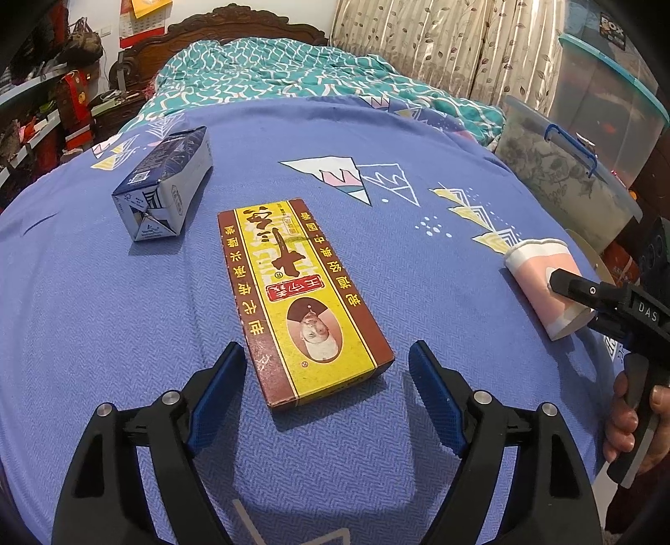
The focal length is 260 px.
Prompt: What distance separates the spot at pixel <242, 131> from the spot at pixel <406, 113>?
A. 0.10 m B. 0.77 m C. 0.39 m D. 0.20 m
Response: C

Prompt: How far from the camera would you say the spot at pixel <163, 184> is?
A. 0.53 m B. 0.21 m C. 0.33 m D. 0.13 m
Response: D

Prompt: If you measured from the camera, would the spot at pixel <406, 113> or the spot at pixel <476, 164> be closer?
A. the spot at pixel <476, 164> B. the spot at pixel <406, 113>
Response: A

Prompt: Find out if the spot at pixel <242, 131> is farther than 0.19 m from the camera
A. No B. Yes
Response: B

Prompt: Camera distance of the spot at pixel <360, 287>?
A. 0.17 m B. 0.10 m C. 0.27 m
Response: A

